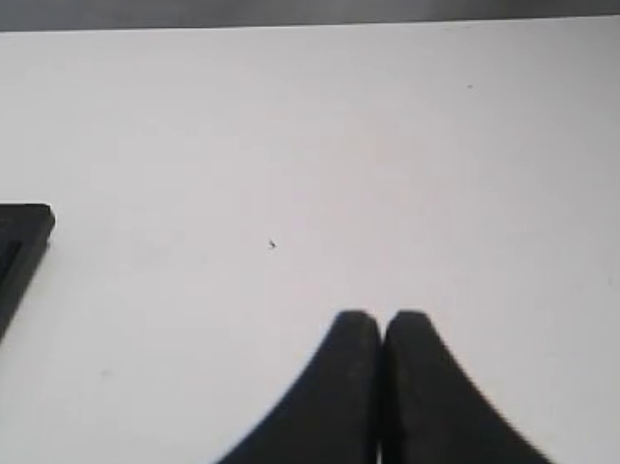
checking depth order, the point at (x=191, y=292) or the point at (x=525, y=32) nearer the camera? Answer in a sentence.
The point at (x=191, y=292) is closer to the camera.
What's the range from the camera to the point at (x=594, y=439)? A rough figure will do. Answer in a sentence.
It's 328 millimetres away.
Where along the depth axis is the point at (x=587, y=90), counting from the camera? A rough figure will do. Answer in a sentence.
I'd estimate 564 millimetres.
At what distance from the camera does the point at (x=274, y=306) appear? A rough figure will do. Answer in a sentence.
The depth is 397 millimetres.
